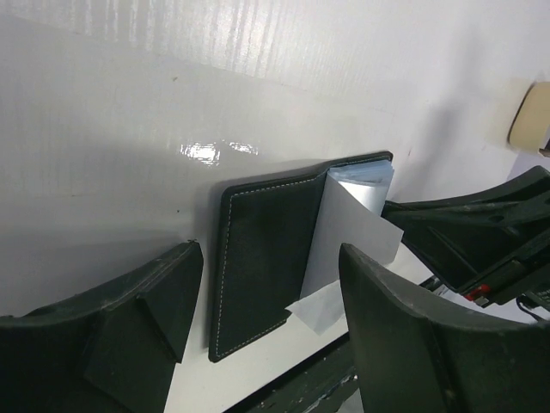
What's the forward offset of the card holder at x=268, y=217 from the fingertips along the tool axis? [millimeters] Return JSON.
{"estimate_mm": 22}

